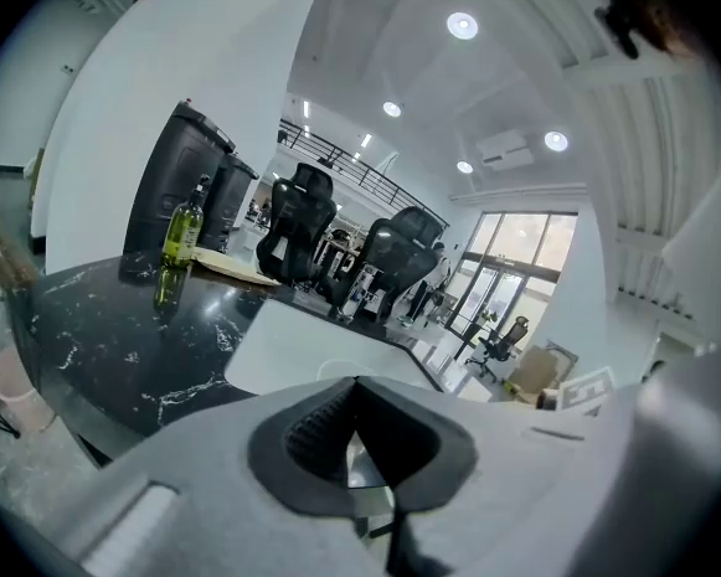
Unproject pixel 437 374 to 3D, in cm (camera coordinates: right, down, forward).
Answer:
(23.0, 25.5, 50.8)

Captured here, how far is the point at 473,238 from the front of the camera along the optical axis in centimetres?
606.8

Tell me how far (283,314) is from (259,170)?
3873 mm

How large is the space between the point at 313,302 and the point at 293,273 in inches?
32.46

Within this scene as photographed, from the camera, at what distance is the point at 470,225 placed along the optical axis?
605.1cm

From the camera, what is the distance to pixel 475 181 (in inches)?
213.73

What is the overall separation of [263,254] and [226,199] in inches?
28.13

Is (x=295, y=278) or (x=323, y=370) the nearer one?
(x=323, y=370)

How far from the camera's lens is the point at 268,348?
261mm

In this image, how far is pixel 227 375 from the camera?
17.0 cm

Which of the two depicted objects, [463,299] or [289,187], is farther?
[463,299]

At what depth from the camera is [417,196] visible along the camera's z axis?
6.175 meters

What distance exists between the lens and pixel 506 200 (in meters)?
4.765

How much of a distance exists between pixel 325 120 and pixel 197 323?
7276 mm

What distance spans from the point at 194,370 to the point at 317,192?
1158 mm

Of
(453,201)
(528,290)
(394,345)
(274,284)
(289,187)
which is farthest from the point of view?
(453,201)

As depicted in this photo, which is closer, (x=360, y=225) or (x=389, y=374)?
(x=389, y=374)

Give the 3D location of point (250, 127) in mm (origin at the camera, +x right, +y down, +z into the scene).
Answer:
(-1482, -2198, 1825)

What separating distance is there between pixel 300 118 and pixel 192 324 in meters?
7.491

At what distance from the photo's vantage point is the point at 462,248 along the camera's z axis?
6.083m

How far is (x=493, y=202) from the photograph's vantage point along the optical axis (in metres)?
5.248

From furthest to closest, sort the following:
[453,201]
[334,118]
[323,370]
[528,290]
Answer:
[453,201]
[334,118]
[528,290]
[323,370]

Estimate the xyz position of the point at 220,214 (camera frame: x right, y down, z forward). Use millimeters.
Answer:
(-1219, -653, 1334)
